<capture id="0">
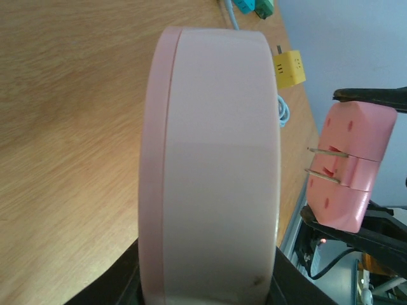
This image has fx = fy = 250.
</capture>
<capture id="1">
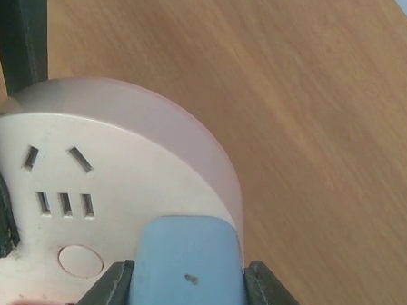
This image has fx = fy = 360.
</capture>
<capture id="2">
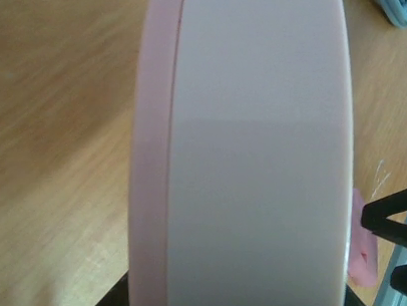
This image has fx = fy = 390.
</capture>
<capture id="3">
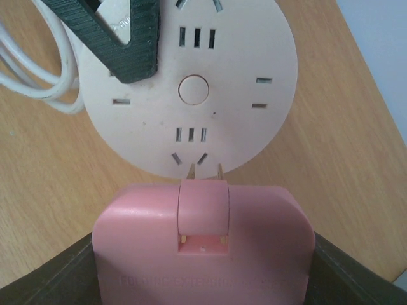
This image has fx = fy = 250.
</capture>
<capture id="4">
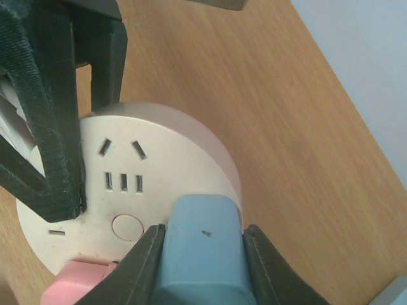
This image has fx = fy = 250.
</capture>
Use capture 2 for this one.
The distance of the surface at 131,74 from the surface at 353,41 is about 222 millimetres.
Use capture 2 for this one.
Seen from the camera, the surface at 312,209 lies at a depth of 58 millimetres.
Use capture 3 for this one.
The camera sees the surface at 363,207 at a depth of 358 millimetres.
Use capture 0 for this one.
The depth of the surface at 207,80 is 65 millimetres.
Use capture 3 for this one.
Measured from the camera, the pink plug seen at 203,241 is 74 millimetres away.
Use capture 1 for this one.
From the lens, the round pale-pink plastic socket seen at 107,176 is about 90 millimetres away.
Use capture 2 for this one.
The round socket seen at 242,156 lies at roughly 58 millimetres from the camera.
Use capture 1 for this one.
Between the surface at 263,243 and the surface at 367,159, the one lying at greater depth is the surface at 367,159.
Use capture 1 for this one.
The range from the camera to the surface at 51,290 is 111 millimetres.
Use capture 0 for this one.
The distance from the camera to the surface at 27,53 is 179 millimetres.
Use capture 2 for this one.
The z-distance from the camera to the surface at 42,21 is 155 millimetres.
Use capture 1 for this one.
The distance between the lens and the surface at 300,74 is 358 millimetres.
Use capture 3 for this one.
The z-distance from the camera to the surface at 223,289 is 72 millimetres.
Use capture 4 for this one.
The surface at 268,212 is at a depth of 336 millimetres.
